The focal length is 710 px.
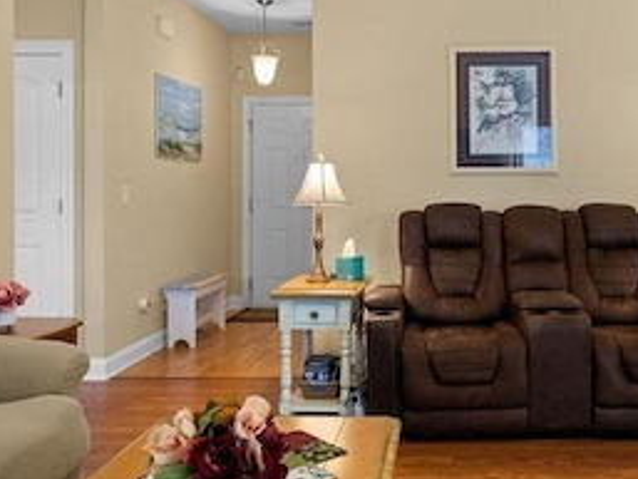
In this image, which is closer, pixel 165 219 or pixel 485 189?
pixel 485 189

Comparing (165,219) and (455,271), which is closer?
(455,271)

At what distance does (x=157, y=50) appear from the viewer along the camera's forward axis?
5241 mm

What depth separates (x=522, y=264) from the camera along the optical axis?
378cm

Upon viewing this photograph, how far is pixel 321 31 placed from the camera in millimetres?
4249

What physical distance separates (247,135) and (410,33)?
9.44 ft

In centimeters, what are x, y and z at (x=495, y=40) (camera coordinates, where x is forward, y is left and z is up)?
(411, -107, 120)

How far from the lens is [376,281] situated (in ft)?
14.4

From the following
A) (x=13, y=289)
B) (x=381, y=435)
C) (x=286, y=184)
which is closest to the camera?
(x=381, y=435)

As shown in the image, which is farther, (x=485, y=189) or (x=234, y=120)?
(x=234, y=120)

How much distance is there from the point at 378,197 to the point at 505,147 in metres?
0.82

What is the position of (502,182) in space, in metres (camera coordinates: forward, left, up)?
(4.18, -1.12, 0.35)

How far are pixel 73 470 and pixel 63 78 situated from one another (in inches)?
110

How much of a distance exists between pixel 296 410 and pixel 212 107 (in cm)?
338

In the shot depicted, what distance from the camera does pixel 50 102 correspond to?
15.2 feet

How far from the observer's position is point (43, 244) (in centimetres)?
472

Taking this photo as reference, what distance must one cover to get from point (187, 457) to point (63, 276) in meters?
3.40

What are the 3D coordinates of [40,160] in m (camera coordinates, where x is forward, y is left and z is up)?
(4.70, 1.69, 0.51)

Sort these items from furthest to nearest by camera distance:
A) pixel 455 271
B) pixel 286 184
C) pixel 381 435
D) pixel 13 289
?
pixel 286 184 → pixel 455 271 → pixel 13 289 → pixel 381 435

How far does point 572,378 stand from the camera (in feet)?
10.8

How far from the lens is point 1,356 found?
107 inches

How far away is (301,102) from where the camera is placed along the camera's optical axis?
664 centimetres

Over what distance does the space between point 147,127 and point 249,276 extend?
2149 millimetres
